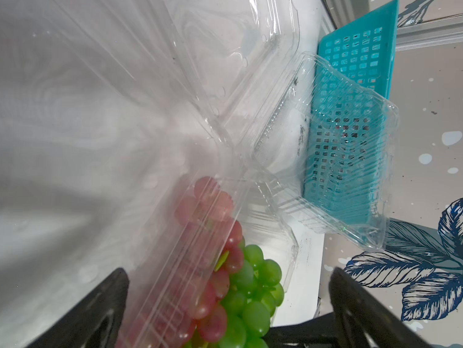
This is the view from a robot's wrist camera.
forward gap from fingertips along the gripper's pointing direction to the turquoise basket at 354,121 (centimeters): 23
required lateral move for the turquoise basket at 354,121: right
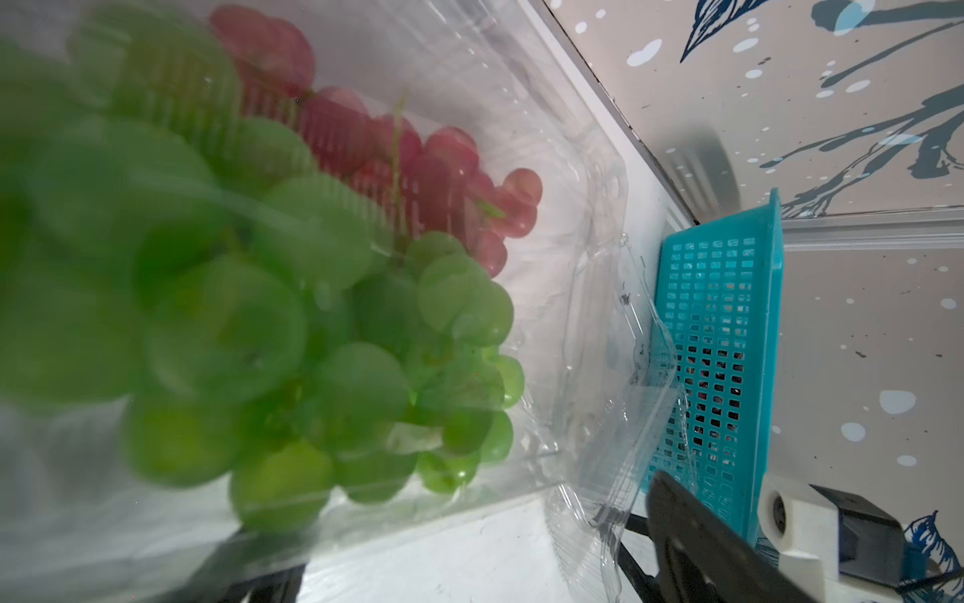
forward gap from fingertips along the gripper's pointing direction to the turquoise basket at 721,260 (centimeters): 26
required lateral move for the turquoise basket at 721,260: right
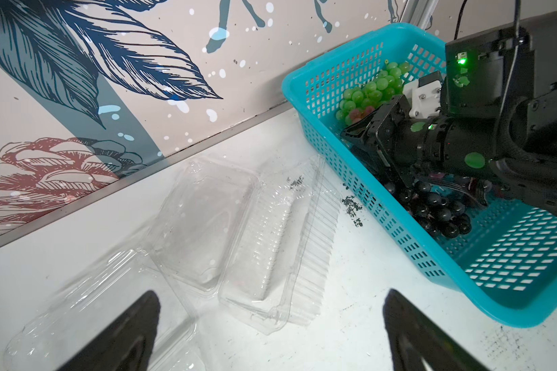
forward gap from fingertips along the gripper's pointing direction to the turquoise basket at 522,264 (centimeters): 10
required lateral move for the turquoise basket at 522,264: right
